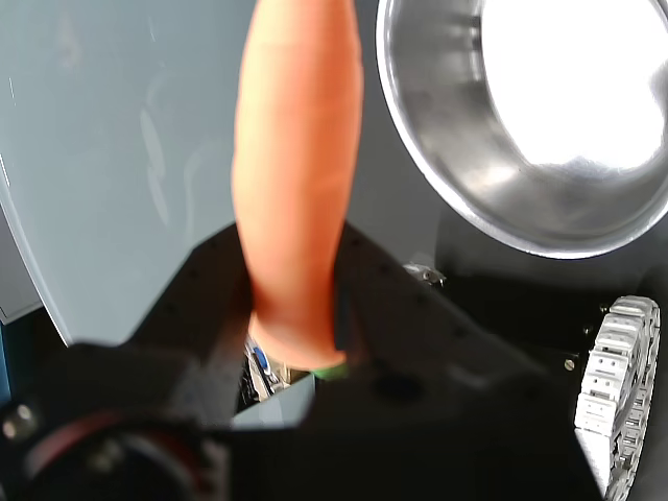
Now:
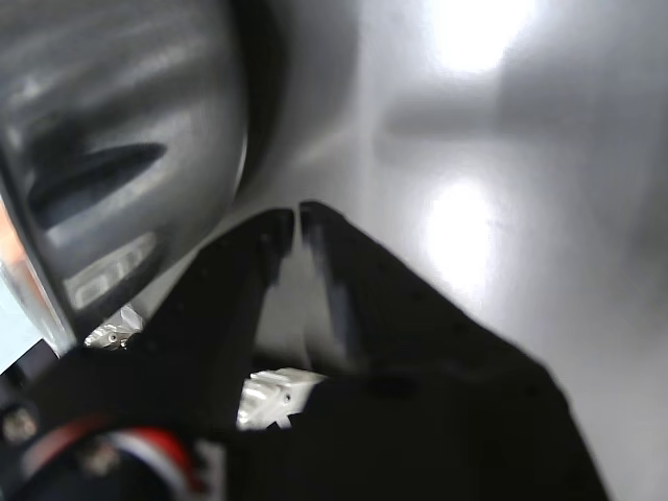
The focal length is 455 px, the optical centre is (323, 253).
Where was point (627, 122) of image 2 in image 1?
out of view
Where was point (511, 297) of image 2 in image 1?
out of view
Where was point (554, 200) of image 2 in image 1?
out of view
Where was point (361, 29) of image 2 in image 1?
out of view
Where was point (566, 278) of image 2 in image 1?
out of view
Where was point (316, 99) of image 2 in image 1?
out of view
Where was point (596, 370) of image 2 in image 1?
out of view
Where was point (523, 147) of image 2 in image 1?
out of view
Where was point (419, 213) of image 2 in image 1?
out of view
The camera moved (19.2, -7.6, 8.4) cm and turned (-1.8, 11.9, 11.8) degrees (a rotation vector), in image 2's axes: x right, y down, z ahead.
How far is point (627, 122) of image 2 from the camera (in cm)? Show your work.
Match in image 1: out of view, so can't triangulate
Estimated depth ≈ 8.8 cm
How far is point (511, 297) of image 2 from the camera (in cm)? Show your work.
Match in image 1: out of view, so can't triangulate
Estimated depth ≈ 14.2 cm
